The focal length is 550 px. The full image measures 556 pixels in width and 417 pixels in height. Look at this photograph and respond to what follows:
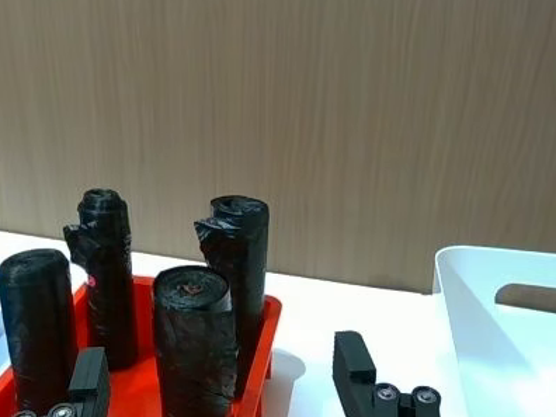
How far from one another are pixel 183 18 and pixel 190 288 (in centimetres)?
35.3

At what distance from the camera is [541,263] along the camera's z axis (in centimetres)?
47.8

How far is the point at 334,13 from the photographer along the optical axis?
537mm

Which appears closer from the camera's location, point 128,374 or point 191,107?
point 128,374

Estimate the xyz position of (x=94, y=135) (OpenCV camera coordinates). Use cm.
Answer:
(-21.9, -8.7, 63.8)

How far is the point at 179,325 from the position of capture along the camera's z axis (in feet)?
0.981

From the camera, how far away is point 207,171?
0.630 meters

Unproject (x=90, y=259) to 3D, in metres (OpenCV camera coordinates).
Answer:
(-0.151, 0.041, 0.432)

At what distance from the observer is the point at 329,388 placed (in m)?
0.491

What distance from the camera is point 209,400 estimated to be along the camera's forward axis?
0.328 m

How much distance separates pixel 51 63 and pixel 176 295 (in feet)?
1.400

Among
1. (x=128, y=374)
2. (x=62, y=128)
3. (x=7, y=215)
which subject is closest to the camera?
(x=128, y=374)

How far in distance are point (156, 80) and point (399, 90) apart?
0.842ft

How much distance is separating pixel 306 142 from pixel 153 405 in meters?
0.303

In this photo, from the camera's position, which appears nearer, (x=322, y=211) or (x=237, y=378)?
(x=237, y=378)

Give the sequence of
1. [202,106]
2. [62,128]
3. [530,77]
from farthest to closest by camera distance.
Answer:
[62,128] → [202,106] → [530,77]

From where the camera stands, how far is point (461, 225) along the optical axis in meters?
0.601

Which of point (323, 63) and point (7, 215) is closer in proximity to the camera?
point (323, 63)

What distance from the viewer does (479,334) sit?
0.509 m

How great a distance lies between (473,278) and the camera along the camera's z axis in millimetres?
490

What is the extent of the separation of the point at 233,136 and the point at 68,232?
0.237m

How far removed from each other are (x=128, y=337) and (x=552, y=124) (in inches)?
17.09

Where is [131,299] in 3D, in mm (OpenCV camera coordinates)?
(-126, 78, 465)
